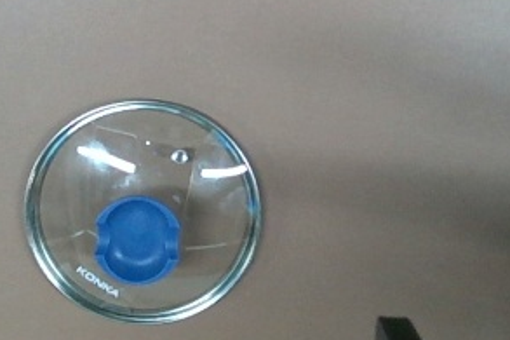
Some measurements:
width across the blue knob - 53 mm
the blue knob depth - 450 mm
